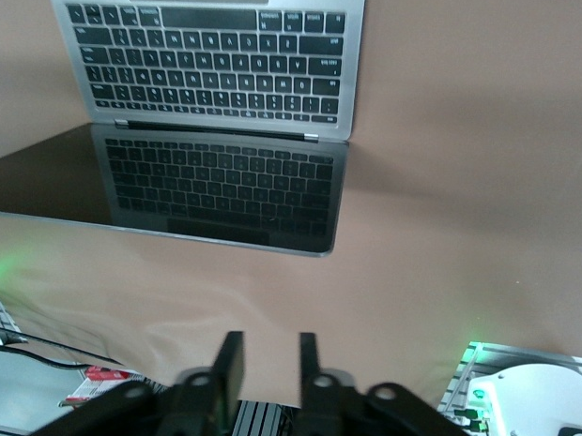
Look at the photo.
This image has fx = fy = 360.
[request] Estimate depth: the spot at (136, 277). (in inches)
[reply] About 22.6 inches
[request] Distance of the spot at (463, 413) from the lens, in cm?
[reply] About 60.4 centimetres
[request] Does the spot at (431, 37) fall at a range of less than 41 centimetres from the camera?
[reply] Yep
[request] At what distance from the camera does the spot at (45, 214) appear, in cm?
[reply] About 25.3 centimetres
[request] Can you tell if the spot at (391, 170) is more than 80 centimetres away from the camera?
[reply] Nope
